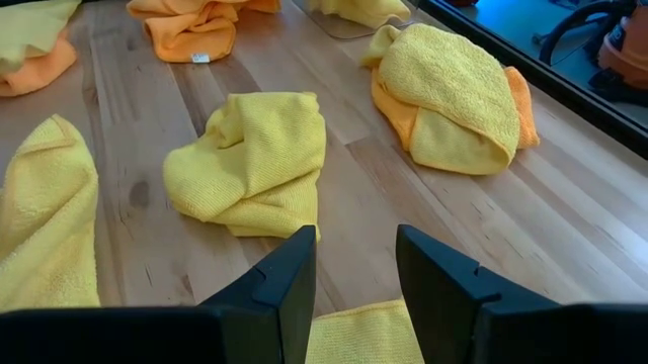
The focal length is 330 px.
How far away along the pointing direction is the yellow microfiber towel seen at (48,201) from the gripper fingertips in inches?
4.5 inches

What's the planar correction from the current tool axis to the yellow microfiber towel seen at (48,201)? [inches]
8.3 inches left / 1.4 inches down

